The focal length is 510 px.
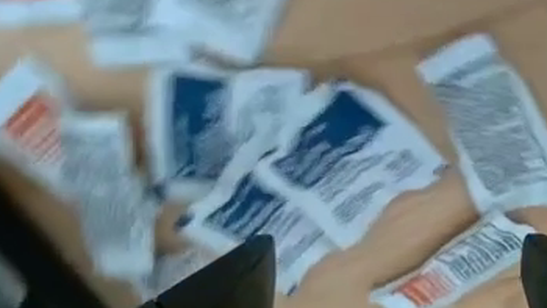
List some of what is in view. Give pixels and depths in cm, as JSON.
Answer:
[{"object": "blue-printed packets", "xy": [313, 166], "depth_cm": 15.9}, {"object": "small strip", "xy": [454, 266], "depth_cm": 17.1}]

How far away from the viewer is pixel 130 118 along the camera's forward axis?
0.536 ft

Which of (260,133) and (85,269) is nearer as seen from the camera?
(260,133)

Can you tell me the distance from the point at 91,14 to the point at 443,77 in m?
0.10

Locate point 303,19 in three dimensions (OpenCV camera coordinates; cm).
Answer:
(0.9, -3.7, 14.0)

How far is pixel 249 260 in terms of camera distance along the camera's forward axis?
0.302ft

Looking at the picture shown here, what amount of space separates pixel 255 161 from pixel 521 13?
8.9 centimetres

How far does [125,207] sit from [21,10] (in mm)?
65

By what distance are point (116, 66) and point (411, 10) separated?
0.09m

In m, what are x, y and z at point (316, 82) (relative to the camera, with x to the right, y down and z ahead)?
(0.013, -0.021, 0.148)

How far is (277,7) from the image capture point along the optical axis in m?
0.14

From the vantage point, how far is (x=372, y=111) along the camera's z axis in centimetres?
14.8

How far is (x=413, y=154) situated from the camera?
0.500 ft

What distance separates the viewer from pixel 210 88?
15.3 cm

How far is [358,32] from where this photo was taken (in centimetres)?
13.9

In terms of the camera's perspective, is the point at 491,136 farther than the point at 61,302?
No

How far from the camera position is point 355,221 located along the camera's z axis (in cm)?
16.8
